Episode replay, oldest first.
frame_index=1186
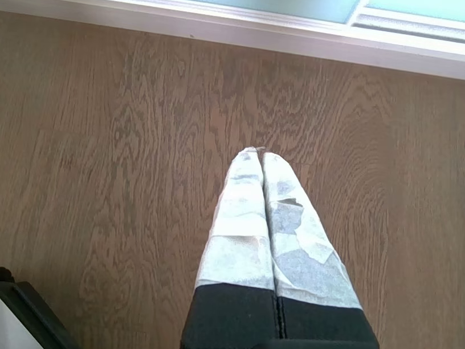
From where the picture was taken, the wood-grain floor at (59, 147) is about 64 cm away.
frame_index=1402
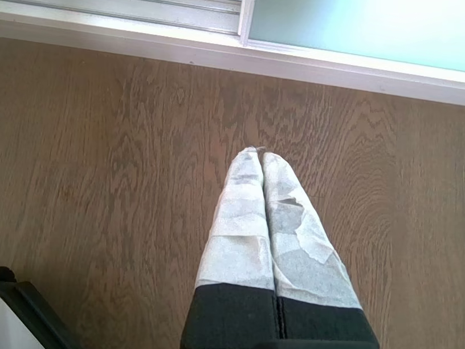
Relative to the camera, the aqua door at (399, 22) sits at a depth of 53 cm.
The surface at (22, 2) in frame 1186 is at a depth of 66 cm.
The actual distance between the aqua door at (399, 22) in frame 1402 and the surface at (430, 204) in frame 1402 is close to 32 cm.
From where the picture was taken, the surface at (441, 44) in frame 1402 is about 56 cm away.
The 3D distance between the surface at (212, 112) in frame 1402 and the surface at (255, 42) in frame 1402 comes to 14 cm.
